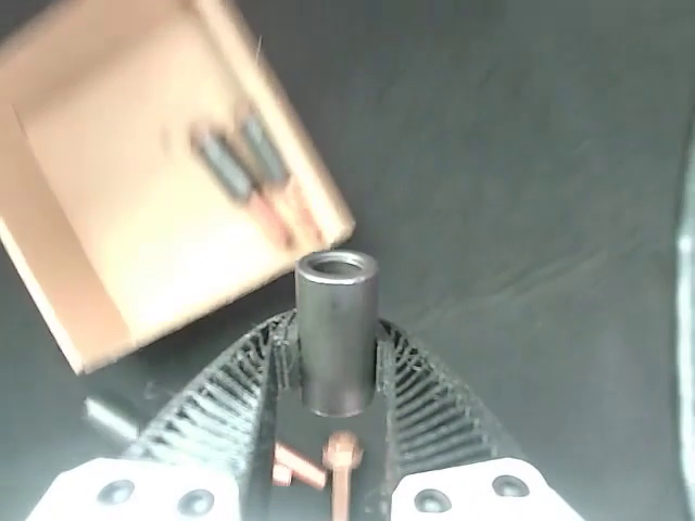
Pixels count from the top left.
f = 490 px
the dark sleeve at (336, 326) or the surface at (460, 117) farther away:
The surface at (460, 117).
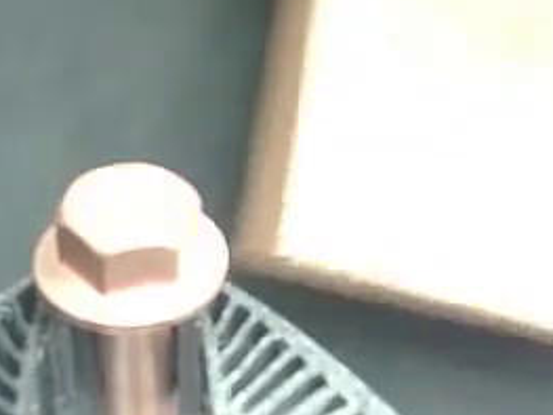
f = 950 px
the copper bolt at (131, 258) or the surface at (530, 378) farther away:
The surface at (530, 378).
